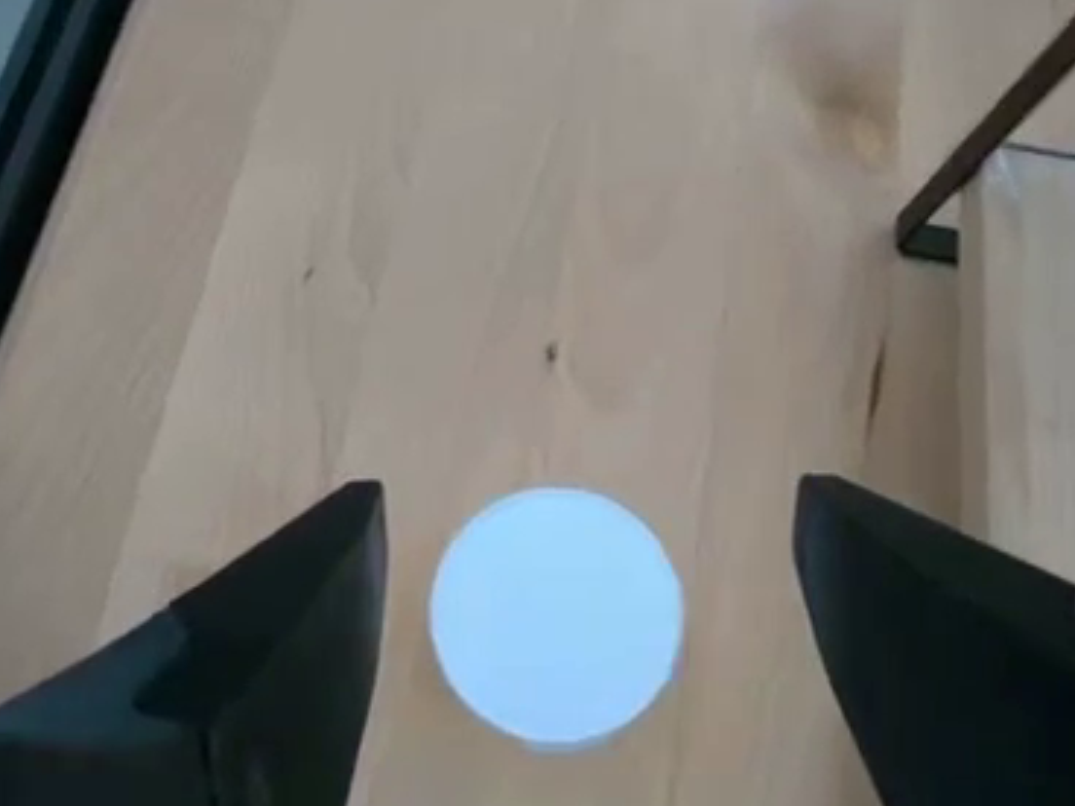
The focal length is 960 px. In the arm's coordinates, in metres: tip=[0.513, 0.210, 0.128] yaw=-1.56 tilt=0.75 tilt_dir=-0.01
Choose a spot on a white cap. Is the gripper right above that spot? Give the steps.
White cap: pixel (556, 614)
Where the gripper would land: (555, 614)
Error right in the image ≈ 0.000 m
Error up in the image ≈ 0.000 m
Image right, in the arm's axes = (cos(yaw), sin(yaw)) = (cos(-1.56), sin(-1.56)) = (0.011, -1.000)
Image up, in the arm's axes = (-sin(yaw), cos(yaw)) = (1.000, 0.011)
Move = error right * image right + error up * image up = 0.000 * (0.011, -1.000) + 0.000 * (1.000, 0.011) = (0.000, 0.000) m
Goal = tip + move = (0.513, 0.210) + (0.000, 0.000) = (0.513, 0.210) m
Distance to move = sqrt(0.000^2 + 0.000^2) = 0.000 m
Lined up (within 0.02 m)? 0.000 < 0.02, so yes
